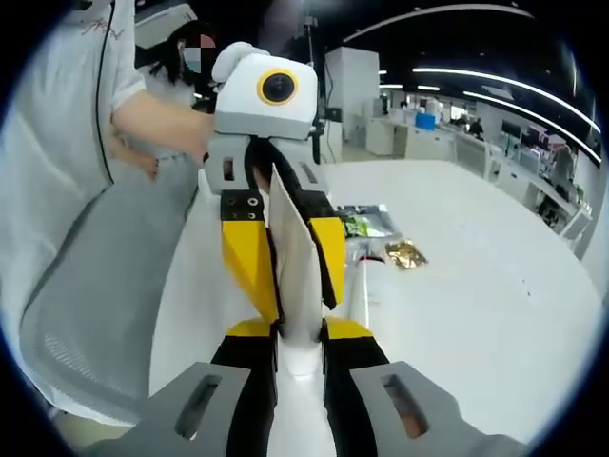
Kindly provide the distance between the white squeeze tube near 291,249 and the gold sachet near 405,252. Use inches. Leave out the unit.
11.2

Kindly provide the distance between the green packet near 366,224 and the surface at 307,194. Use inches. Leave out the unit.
11.0

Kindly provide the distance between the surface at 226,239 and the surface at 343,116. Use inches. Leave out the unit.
178.1

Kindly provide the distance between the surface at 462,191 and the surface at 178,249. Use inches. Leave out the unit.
32.2

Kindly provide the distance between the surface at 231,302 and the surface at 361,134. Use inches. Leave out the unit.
168.6

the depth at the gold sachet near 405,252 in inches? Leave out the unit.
11.9

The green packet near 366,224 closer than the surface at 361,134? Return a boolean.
True

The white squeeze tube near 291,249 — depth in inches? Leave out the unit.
3.2

